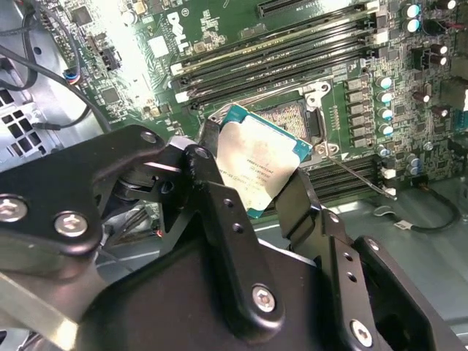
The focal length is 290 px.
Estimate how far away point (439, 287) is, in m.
0.192
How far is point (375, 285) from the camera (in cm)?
10.3
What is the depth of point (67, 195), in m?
0.067
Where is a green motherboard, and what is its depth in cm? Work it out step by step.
Pixel: (348, 74)
Endpoints: (93, 100), (447, 100)
Span in pixels = 447 − 93 = 354 px
True span ≈ 29.0 cm
Distance = focal length × true span ÷ span in pixels = 290 × 29.0 ÷ 354 = 23.8 cm
